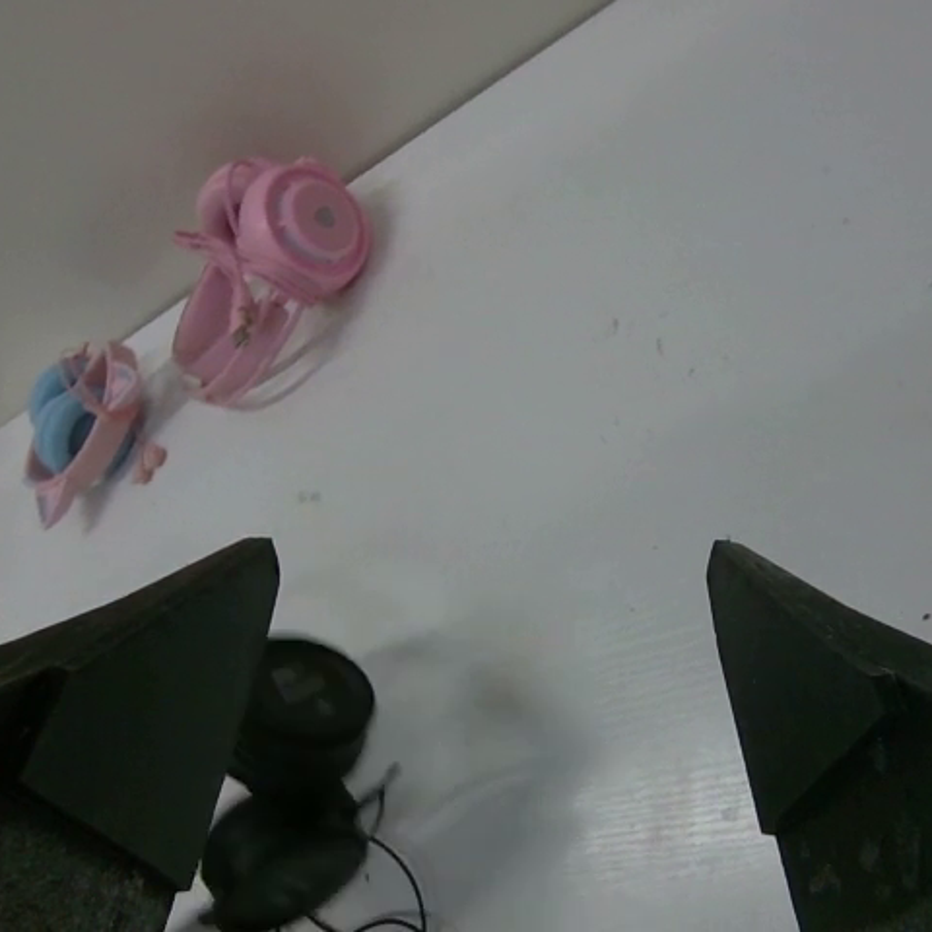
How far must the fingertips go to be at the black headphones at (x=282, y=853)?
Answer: The straight-line distance between the gripper tips and the black headphones at (x=282, y=853) is 23.3 cm.
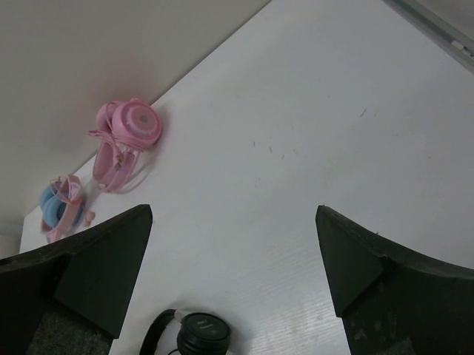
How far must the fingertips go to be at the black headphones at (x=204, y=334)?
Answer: The straight-line distance between the gripper tips and the black headphones at (x=204, y=334) is 30.0 cm.
